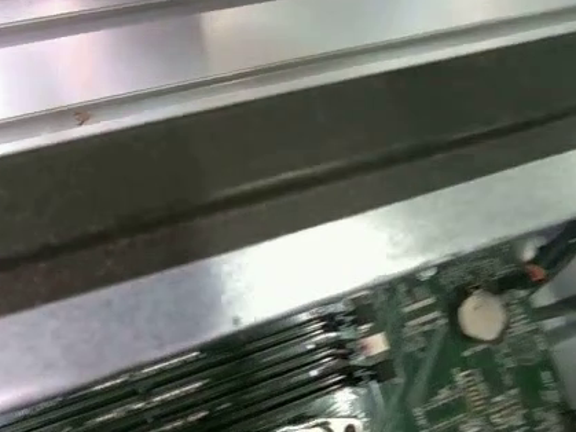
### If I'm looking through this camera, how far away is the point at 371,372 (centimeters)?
19.1 cm

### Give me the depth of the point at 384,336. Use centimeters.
21.1 cm

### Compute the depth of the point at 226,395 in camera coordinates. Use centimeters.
18.5 cm

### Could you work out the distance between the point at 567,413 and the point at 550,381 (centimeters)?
1.3 cm

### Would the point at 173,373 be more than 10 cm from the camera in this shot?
yes

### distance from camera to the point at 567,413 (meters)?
0.227 m

